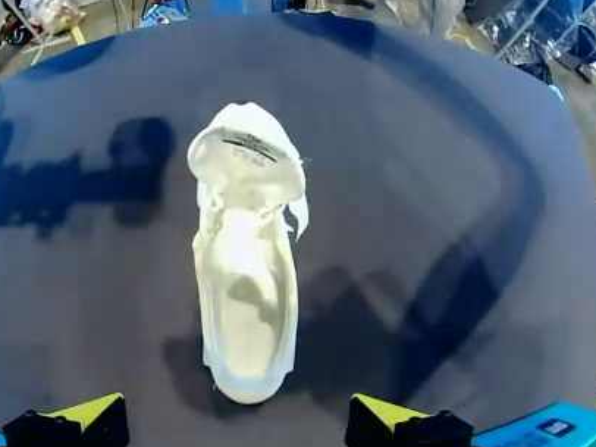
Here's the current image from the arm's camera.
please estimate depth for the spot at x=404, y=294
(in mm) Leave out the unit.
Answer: 332
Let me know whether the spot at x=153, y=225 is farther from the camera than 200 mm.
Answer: Yes
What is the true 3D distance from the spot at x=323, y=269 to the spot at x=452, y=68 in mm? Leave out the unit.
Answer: 432
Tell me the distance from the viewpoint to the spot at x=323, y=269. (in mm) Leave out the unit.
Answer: 327
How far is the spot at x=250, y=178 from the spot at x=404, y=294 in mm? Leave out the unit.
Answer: 221
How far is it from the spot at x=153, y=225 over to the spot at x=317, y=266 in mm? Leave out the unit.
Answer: 185
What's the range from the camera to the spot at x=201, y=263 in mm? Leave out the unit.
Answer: 210
